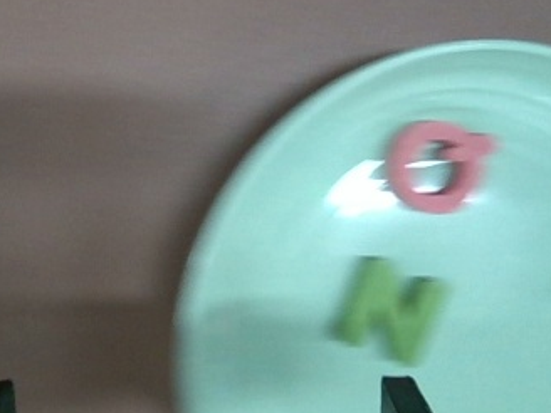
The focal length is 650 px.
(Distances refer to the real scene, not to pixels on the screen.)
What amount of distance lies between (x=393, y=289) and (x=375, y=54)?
0.263ft

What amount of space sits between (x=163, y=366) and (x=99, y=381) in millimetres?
22

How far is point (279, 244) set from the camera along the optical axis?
214 millimetres

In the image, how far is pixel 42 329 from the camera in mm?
215

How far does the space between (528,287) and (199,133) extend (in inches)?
4.94

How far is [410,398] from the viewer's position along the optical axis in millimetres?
140

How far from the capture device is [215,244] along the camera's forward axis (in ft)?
0.662

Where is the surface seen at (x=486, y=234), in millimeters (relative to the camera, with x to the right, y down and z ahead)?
(72, 9, 227)

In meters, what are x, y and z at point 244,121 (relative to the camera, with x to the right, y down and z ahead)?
(-0.011, -0.029, 0.219)

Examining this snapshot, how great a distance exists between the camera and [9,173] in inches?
8.18

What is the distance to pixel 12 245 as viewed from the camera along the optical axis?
21.0 cm

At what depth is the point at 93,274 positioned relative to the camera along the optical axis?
0.708ft

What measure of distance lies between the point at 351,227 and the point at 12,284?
0.114 m

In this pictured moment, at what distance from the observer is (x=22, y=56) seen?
8.05 inches

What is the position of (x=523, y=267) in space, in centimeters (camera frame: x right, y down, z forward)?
(8.5, 2.1, 23.1)

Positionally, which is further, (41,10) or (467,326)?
(467,326)

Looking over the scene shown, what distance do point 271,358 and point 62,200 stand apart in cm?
8.6

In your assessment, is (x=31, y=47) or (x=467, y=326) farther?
(x=467, y=326)

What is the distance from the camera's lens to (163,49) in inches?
8.32

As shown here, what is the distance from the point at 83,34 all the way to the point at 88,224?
0.205 ft
